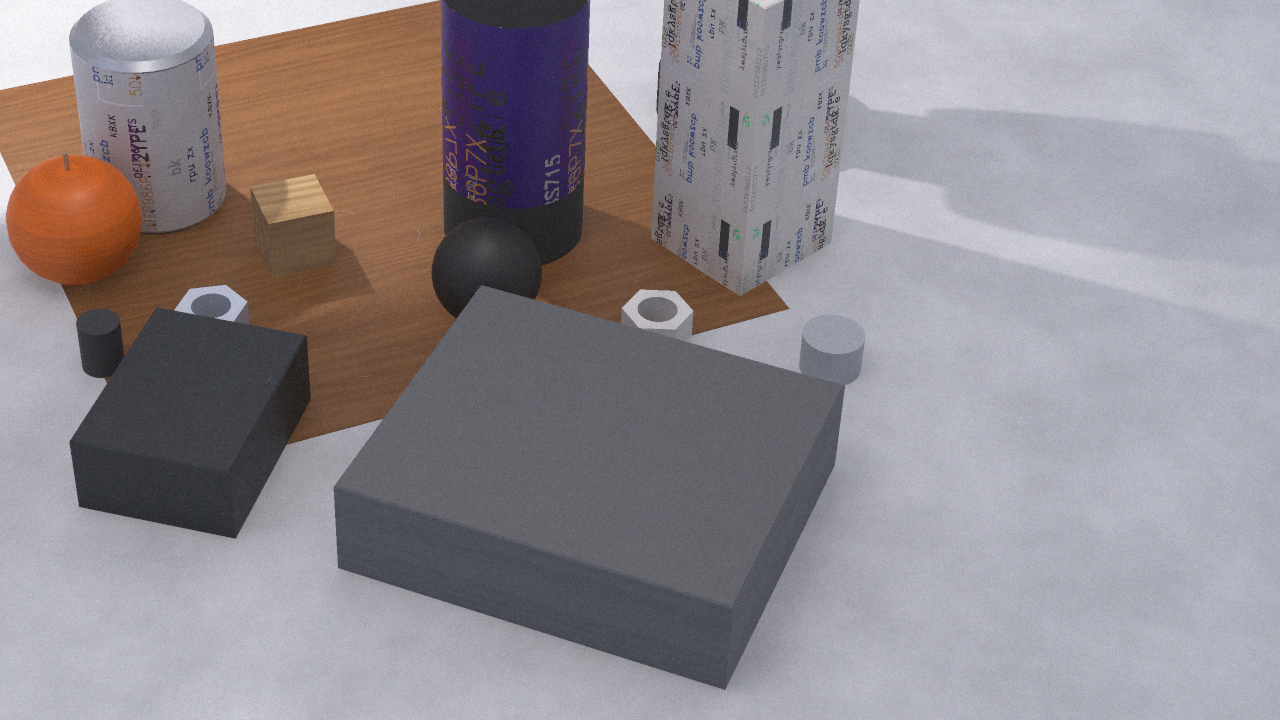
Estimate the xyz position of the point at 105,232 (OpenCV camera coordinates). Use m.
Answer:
(-0.273, -0.065, 1.200)

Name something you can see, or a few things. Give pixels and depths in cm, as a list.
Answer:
- cylinder (832,349): 118.7 cm
- block (293,225): 123.1 cm

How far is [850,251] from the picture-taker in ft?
4.22

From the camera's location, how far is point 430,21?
1450 mm

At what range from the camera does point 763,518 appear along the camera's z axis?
1.04 meters

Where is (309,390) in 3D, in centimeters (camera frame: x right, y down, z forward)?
(-16.4, 1.5, 116.6)

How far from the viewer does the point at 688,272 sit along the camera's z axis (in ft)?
4.15

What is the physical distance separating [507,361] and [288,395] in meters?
0.11

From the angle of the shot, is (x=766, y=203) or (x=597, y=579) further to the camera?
(x=766, y=203)

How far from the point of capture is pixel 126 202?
3.976ft

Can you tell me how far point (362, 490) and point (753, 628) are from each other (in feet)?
0.61

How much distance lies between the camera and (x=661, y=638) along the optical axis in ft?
3.38

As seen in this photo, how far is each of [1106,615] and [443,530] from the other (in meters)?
0.31

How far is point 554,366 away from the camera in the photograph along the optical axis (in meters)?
1.12

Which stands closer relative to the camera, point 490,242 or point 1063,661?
point 1063,661

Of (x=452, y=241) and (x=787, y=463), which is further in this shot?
(x=452, y=241)

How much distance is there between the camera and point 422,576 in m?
1.06

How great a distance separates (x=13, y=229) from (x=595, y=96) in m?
0.36
